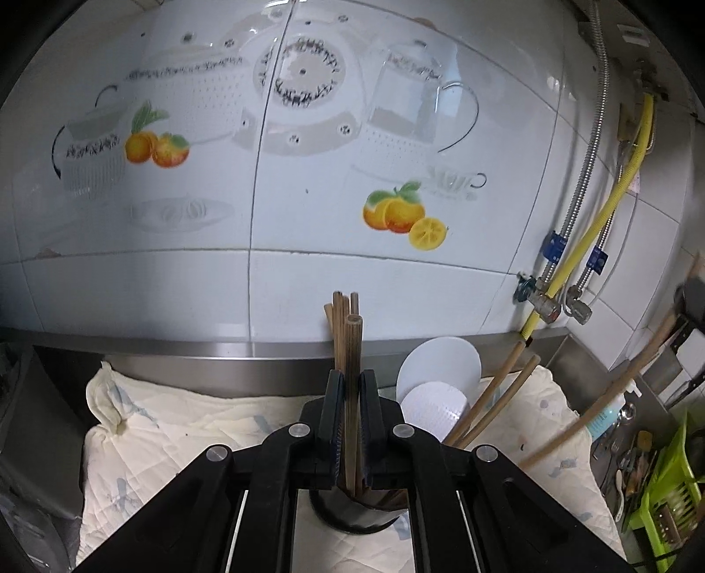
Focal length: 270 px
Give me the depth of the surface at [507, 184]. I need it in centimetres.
25.9 centimeters
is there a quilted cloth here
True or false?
true
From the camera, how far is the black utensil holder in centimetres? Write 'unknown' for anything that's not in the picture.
19.1 centimeters
